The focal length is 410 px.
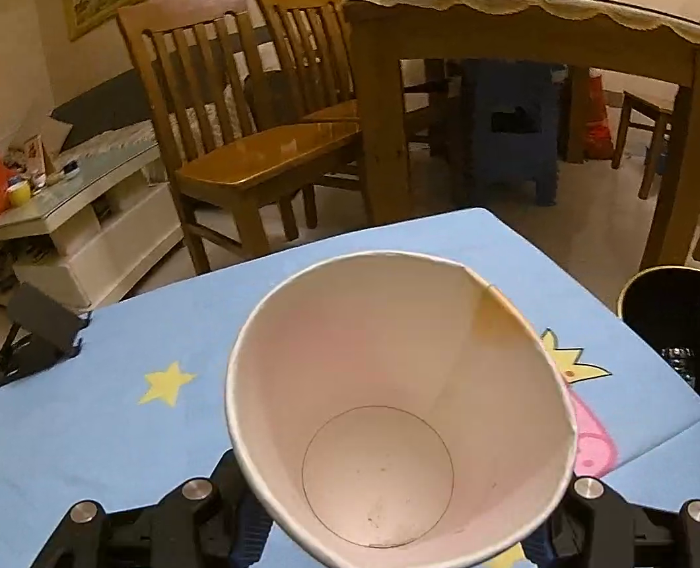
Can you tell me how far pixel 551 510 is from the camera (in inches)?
2.43

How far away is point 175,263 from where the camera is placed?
56.23 inches

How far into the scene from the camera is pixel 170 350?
32.8cm

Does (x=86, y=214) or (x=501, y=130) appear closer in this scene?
(x=86, y=214)

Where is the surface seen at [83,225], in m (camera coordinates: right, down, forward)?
(-0.889, -0.204, 1.123)

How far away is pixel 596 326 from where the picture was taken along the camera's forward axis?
275mm

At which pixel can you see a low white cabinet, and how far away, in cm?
(57, 225), 97.9 cm

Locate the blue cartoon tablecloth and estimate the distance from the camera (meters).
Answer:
(123, 423), 0.265 meters

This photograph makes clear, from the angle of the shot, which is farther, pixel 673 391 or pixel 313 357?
pixel 673 391

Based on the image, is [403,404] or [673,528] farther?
[403,404]

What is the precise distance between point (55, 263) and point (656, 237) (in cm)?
175.0

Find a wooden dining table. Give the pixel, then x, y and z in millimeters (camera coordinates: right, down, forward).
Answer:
[531, 40], at (334, -479, 619)

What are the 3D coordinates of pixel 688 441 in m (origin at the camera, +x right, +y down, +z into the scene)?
(0.209, 0.096, 0.171)

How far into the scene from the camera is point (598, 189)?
59.77 inches

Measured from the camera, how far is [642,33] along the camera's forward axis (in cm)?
51.9

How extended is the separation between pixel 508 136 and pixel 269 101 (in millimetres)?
825

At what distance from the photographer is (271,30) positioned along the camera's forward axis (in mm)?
1093

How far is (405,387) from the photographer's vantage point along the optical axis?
11.3cm

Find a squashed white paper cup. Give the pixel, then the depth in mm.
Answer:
(396,416), 116 mm

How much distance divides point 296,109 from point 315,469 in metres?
1.306

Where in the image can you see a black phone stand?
(40, 334)

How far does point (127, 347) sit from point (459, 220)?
0.371 meters
